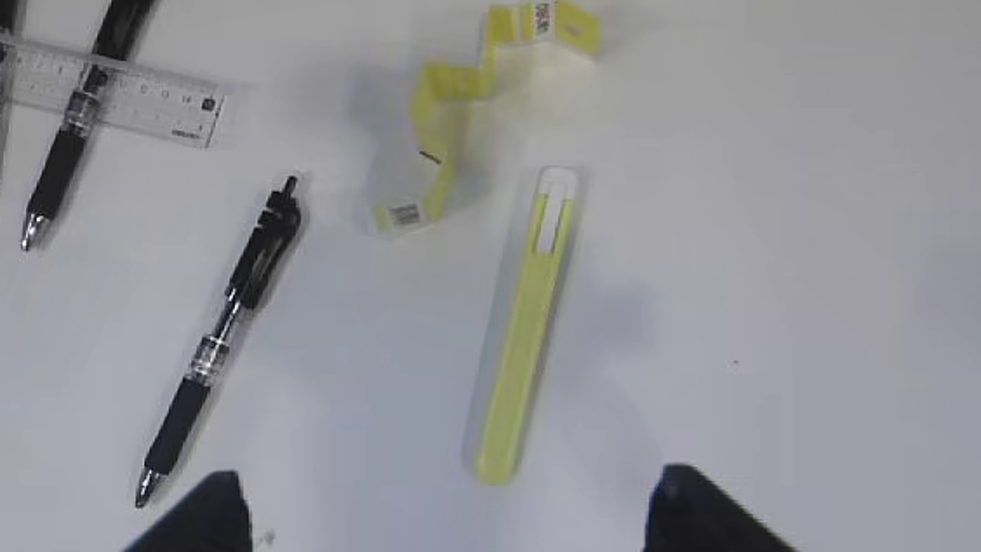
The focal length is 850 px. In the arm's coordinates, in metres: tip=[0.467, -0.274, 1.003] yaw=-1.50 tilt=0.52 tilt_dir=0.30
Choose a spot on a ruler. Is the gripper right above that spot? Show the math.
Ruler: pixel (162, 103)
Going straight down, the gripper lands at: (501, 421)
Error right in the picture ≈ -0.144 m
Error up in the picture ≈ 0.136 m
Picture right, in the arm's axes = (cos(yaw), sin(yaw)) = (cos(-1.50), sin(-1.50)) = (0.071, -0.997)
Picture up, in the arm's axes = (-sin(yaw), cos(yaw)) = (0.997, 0.071)
Move = error right × picture right + error up × picture up = -0.144 × (0.071, -0.997) + 0.136 × (0.997, 0.071) = (0.125, 0.153) m
New position = tip + move = (0.467, -0.274) + (0.125, 0.153) = (0.592, -0.121) m
Distance to move = √(0.125² + 0.153²) = 0.198 m
Lined up (within 0.02 m)? 0.198 ≥ 0.02, so no
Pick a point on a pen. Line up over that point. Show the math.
Pen: pixel (279, 223)
Going straight down, the gripper lands at: (501, 421)
Error right in the picture ≈ -0.091 m
Error up in the picture ≈ 0.081 m
Picture right, in the arm's axes = (cos(yaw), sin(yaw)) = (cos(-1.50), sin(-1.50)) = (0.071, -0.997)
Picture up, in the arm's axes = (-sin(yaw), cos(yaw)) = (0.997, 0.071)
Move = error right × picture right + error up × picture up = -0.091 × (0.071, -0.997) + 0.081 × (0.997, 0.071) = (0.074, 0.096) m
New position = tip + move = (0.467, -0.274) + (0.074, 0.096) = (0.541, -0.178) m
Distance to move = √(0.074² + 0.096²) = 0.121 m
Lined up already (within 0.02 m)? 0.121 ≥ 0.02, so no
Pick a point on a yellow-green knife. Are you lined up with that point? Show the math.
Yellow-green knife: pixel (553, 206)
Going straight down, the gripper lands at: (501, 421)
Error right in the picture ≈ 0.022 m
Error up in the picture ≈ 0.084 m
Picture right, in the arm's axes = (cos(yaw), sin(yaw)) = (cos(-1.50), sin(-1.50)) = (0.071, -0.997)
Picture up, in the arm's axes = (-sin(yaw), cos(yaw)) = (0.997, 0.071)
Move = error right × picture right + error up × picture up = 0.022 × (0.071, -0.997) + 0.084 × (0.997, 0.071) = (0.085, -0.016) m
New position = tip + move = (0.467, -0.274) + (0.085, -0.016) = (0.552, -0.290) m
Distance to move = √(0.085² + (-0.016)²) = 0.086 m
Lined up (within 0.02 m)? 0.086 ≥ 0.02, so no
